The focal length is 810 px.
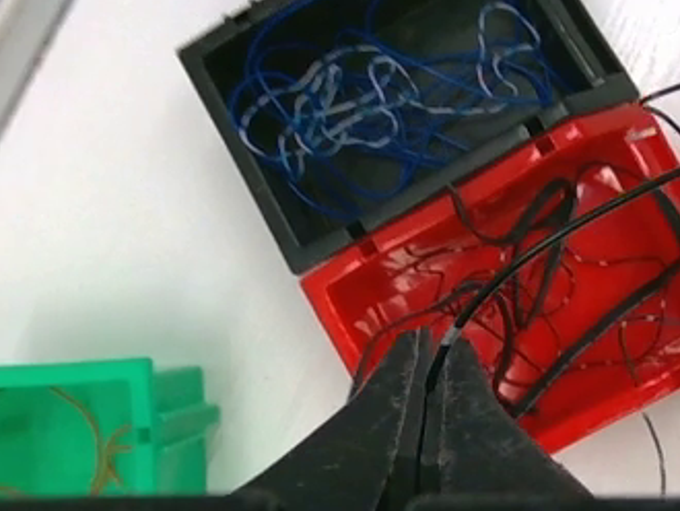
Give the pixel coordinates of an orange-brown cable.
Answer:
(108,456)

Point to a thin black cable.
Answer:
[594,213]

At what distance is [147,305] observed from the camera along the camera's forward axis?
0.465 meters

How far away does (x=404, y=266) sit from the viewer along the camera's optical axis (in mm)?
394

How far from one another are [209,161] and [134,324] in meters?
0.099

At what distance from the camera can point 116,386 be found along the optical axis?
1.521 feet

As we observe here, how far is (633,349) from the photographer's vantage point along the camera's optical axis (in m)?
0.389

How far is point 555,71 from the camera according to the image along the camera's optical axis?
0.400 metres

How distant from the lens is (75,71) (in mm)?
484

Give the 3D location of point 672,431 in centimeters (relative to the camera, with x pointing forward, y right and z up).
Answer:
(38.8, 16.8, -9.0)

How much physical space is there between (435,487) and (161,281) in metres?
0.400

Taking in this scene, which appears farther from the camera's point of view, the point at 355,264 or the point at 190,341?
the point at 190,341

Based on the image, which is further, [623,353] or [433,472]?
[623,353]

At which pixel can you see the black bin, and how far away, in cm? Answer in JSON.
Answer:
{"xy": [248, 149], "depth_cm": 37.0}

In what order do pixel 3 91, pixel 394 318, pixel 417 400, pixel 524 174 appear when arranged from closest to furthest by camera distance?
pixel 417 400 → pixel 524 174 → pixel 394 318 → pixel 3 91

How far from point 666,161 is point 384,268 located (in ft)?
0.469

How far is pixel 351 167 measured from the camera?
0.421m

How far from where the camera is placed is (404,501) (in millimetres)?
75

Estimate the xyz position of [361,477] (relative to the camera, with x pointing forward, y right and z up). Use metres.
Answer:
(0.082, 0.002, -0.022)

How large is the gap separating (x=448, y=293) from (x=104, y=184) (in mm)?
207
